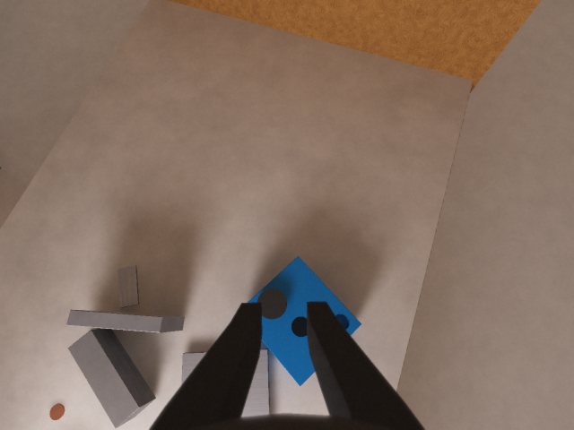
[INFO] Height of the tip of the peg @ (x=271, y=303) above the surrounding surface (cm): 1.0 cm
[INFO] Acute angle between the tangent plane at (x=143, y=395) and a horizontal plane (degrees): 90 deg
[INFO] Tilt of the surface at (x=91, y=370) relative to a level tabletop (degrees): 0 deg
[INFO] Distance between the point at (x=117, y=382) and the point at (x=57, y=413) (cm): 12.9 cm
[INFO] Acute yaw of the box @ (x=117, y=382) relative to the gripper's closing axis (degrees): 50 deg
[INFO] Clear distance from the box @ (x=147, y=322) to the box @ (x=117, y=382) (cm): 0.5 cm
